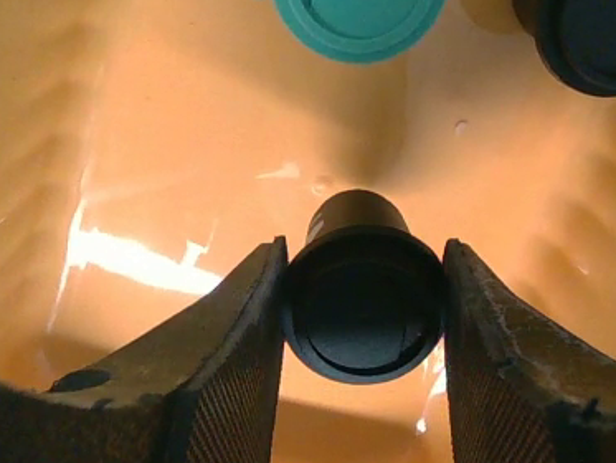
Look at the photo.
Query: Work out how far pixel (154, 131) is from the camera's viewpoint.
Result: about 7.2 inches
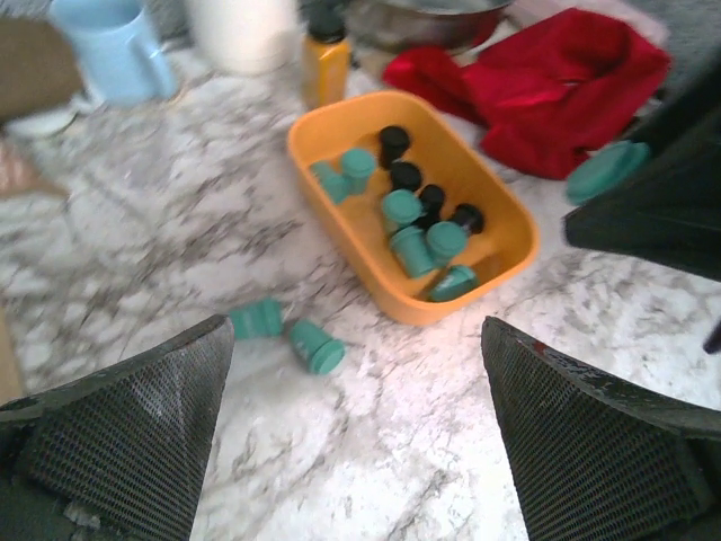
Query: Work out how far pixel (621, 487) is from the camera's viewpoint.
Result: about 2.8 inches
